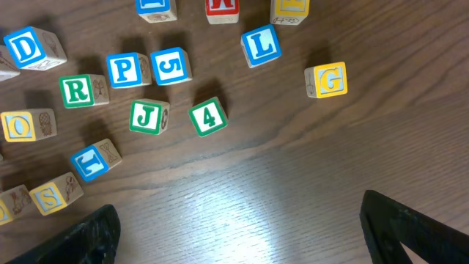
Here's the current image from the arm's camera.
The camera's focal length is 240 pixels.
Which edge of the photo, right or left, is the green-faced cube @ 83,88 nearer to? left
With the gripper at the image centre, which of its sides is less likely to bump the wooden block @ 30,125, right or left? right
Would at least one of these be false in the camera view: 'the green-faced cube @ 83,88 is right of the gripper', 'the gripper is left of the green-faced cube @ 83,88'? yes
